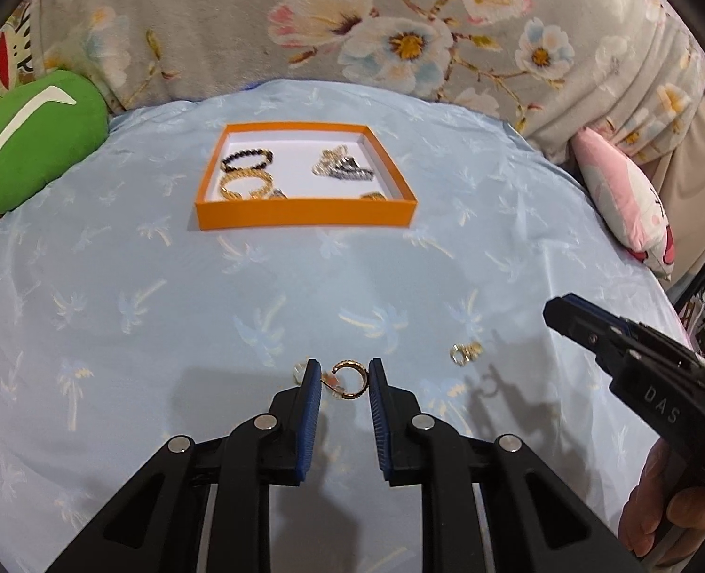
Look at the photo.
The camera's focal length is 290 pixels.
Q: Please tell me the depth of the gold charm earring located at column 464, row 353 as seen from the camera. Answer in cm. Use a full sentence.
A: The gold charm earring located at column 464, row 353 lies at roughly 20.3 centimeters from the camera.
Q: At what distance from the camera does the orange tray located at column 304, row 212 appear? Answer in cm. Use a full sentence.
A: The camera sees the orange tray located at column 304, row 212 at a depth of 25.2 centimeters.
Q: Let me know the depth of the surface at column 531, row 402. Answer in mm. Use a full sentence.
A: The surface at column 531, row 402 has a depth from the camera of 181 millimeters.
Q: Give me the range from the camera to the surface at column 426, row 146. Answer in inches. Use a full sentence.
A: The estimated depth of the surface at column 426, row 146 from the camera is 16.9 inches.
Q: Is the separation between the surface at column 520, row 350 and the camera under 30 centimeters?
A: Yes.
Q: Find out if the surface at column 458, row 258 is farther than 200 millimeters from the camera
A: Yes.
